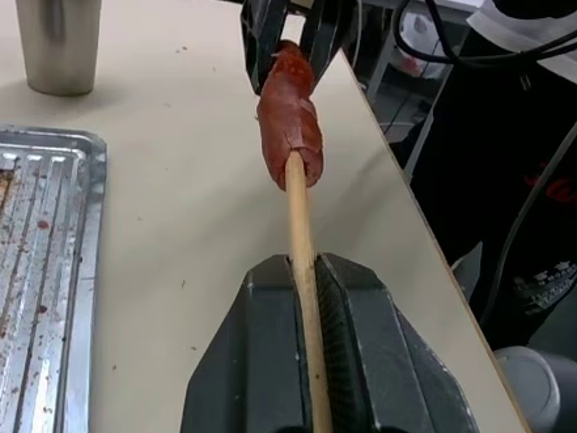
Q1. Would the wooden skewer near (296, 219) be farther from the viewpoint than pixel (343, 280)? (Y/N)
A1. Y

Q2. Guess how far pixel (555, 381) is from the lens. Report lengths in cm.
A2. 38.2 cm

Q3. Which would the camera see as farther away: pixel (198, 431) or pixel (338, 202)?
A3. Pixel (338, 202)

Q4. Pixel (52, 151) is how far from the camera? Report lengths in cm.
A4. 30.3 cm

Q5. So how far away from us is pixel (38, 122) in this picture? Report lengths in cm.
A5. 34.1 cm

